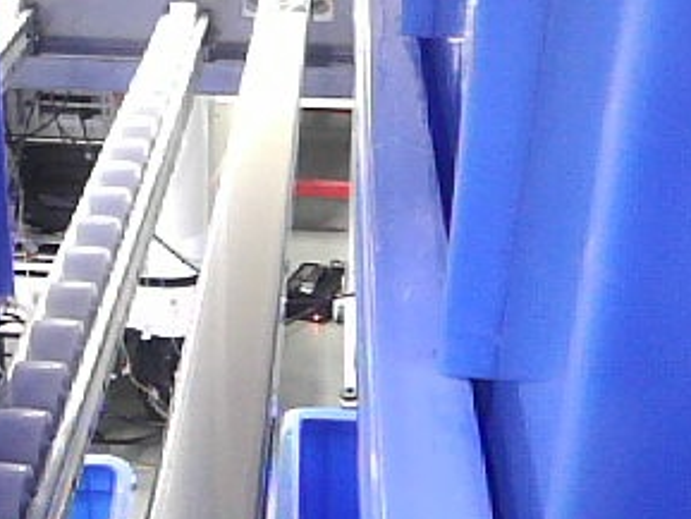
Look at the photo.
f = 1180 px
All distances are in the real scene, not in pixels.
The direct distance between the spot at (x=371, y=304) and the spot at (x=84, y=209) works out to 36 cm.
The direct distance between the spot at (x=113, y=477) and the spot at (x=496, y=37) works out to 79 cm.
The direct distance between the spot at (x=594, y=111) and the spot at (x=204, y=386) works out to 36 cm.
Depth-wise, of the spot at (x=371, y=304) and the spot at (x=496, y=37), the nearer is the spot at (x=496, y=37).
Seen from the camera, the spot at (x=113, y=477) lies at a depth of 93 cm.
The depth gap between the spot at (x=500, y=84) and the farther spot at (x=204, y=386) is 35 cm.
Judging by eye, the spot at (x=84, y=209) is 60 cm from the camera.
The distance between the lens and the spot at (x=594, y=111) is 22 cm.
